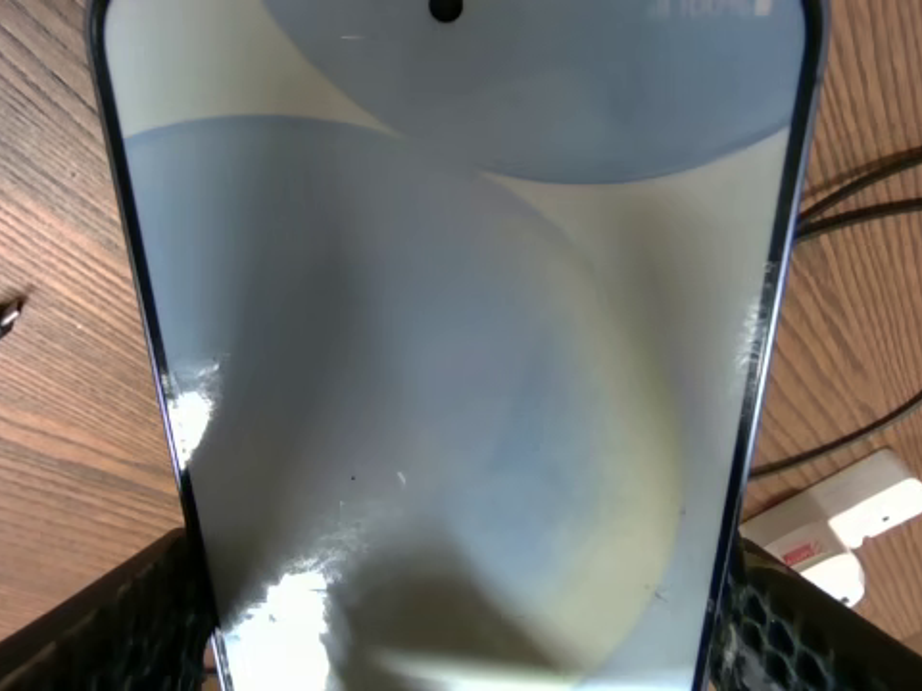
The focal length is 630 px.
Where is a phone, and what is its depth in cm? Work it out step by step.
Location: (454, 346)
Opposite edges: (150, 345), (771, 345)
Size in the image = 771 - 150 = 621 px
Physical size ≈ 7.3 cm
Distance from the camera = focal length * physical size / size in the image = 630 * 7.3 / 621 = 7.4 cm
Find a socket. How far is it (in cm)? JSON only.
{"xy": [846, 519], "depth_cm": 38.0}
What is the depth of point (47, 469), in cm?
25.9
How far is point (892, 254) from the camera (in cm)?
27.5
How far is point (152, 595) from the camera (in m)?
0.075
